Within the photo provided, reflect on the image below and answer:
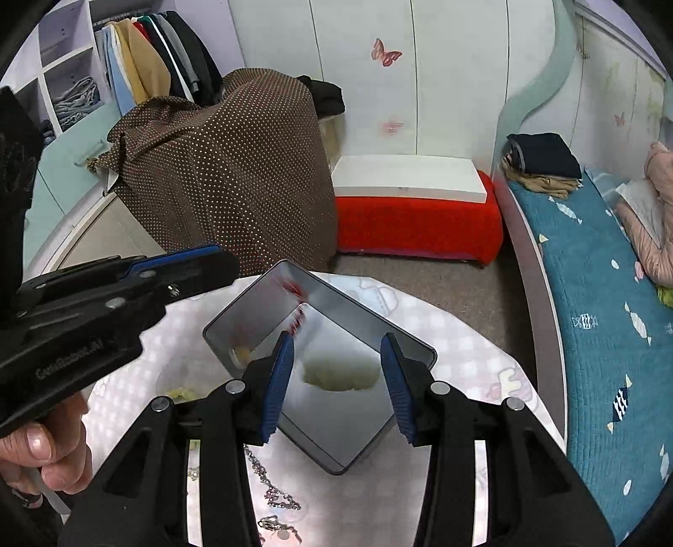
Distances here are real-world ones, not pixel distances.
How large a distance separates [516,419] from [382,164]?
114.0cm

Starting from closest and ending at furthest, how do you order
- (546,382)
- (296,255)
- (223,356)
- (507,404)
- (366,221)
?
(507,404) → (223,356) → (546,382) → (296,255) → (366,221)

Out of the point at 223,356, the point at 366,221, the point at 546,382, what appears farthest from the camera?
the point at 366,221

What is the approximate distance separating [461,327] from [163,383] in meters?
0.310

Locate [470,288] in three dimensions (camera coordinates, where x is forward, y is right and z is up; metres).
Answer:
(1.025, 0.584, -0.061)

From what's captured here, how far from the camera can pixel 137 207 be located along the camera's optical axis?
63.8cm

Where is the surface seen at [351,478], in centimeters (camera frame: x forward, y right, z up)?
(15.0, 1.2, -15.2)

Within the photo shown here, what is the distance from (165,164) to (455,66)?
1078mm

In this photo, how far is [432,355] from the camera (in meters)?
0.140

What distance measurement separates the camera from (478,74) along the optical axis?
69.7 cm

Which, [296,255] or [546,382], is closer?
[546,382]

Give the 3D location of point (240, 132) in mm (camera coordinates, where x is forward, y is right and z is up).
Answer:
(495, -215, 319)

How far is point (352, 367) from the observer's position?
0.207 m

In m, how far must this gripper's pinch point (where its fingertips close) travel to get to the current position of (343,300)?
0.056

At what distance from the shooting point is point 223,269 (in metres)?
0.119

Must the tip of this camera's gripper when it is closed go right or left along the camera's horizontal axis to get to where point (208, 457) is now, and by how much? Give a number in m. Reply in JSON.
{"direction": "left", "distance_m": 0.032}

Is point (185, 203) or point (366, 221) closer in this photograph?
point (185, 203)

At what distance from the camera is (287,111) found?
1.990 ft

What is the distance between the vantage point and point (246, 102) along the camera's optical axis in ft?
1.668

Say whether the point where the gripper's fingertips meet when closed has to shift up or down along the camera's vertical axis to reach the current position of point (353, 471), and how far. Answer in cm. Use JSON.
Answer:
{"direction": "down", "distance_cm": 11.1}

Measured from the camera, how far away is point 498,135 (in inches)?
33.79

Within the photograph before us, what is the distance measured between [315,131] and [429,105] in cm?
54.4

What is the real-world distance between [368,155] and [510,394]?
1175 millimetres

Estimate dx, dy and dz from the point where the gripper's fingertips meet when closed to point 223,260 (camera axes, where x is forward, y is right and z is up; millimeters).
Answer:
(-11, -56, 43)

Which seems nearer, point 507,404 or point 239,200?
point 507,404

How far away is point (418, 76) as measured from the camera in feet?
2.609

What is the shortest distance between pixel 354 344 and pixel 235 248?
0.479 meters
